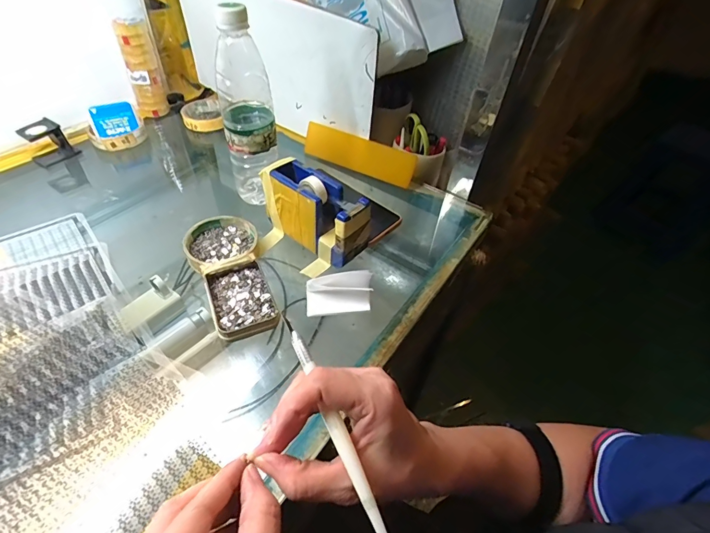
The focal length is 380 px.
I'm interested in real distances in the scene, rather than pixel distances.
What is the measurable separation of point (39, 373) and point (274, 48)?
536 mm

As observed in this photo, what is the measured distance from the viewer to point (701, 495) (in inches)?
8.76

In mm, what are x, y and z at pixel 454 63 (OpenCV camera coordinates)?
(144, -295, 552)

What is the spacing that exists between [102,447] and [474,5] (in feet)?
2.055

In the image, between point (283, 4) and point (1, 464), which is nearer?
point (1, 464)

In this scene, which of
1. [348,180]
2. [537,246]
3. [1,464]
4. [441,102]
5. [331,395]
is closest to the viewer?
[331,395]

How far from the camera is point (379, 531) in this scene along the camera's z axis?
0.197 metres

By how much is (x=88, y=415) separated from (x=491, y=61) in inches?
21.52

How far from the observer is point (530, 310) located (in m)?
1.461

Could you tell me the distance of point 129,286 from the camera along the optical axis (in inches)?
25.16

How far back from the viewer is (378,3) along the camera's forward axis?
51.3 centimetres

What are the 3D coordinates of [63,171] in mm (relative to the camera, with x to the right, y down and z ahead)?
(-482, -156, 625)

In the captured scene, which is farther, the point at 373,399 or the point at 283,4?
the point at 283,4

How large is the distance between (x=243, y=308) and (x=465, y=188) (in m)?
0.370

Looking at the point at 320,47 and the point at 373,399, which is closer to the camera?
the point at 373,399

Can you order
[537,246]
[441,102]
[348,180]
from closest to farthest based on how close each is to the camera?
[441,102], [348,180], [537,246]

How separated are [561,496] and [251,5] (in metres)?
0.716

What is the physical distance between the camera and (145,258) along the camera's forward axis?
0.684 metres

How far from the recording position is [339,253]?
0.430m

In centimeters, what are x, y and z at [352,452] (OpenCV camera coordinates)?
(-0.1, 10.5, 21.4)

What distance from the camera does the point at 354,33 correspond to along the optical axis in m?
0.490

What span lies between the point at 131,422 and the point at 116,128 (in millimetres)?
500

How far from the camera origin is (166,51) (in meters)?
0.729
